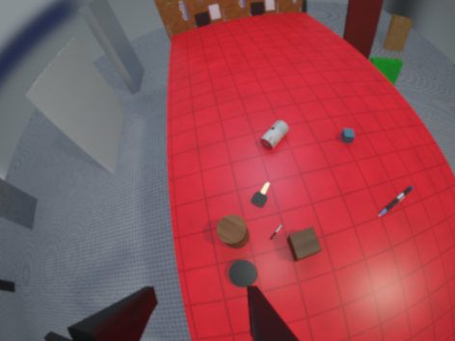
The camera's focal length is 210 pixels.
Prompt: What translation, sideways and vertical only, points the jaws at the spot at (296, 189) (centimeters)?
Response: 11.1 to the right and 4.8 up

Prompt: The battery — how far ahead of the fingertips along the approach axis (centimeters)?
Response: 23.0

Prompt: I need the offset from my fingertips to the key along my own left/right, up/down and forward/back axes. Give it in centimeters.
Response: 5.6 to the right, 3.5 up and 20.5 forward

Prompt: How much left-right adjustment before the fingers are lined up with the cube at (304, 244) (centimeters)?
Response: 10.4 to the right

Prompt: How far are the fingers' ends from the cap (centimeters)?
Response: 16.1

